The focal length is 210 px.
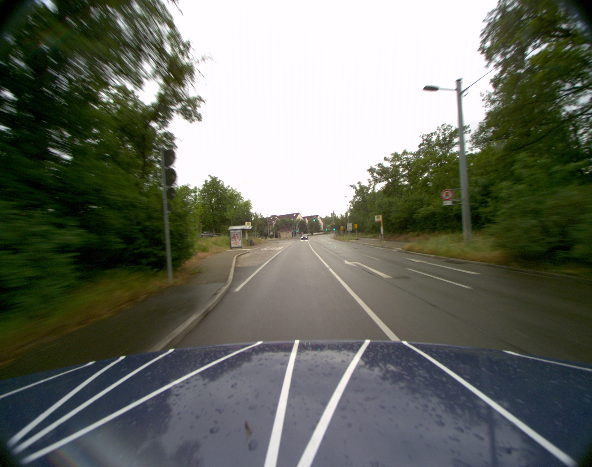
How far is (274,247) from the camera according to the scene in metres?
26.6

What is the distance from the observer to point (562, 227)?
20.1 ft

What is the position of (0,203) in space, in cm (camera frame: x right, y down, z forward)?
(-574, -57, 410)

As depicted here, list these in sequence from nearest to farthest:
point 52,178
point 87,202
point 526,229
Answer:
point 87,202 < point 52,178 < point 526,229

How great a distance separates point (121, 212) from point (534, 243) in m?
12.7

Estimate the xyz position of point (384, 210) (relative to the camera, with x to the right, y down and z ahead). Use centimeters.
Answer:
(1302, -338, 3061)

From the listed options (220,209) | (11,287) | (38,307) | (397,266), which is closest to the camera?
(11,287)

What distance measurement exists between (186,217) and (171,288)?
9.25 ft

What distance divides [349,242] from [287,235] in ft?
149

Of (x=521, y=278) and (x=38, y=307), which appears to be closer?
(x=38, y=307)

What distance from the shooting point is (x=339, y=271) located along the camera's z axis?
29.7 feet

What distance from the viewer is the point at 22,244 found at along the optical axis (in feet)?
11.5

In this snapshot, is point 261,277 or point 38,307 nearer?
point 38,307

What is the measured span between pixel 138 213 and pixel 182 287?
301 cm

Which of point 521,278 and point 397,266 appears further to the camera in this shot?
point 397,266

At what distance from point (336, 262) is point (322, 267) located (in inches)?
73.3

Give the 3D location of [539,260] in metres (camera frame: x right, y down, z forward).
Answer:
(8.65, 0.96, 7.37)

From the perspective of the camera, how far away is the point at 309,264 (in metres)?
11.6

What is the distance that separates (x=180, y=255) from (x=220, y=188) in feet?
96.9

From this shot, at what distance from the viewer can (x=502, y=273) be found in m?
7.28

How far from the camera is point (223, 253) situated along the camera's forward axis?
20284mm

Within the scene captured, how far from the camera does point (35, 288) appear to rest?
142 inches

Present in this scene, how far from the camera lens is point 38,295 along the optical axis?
142 inches
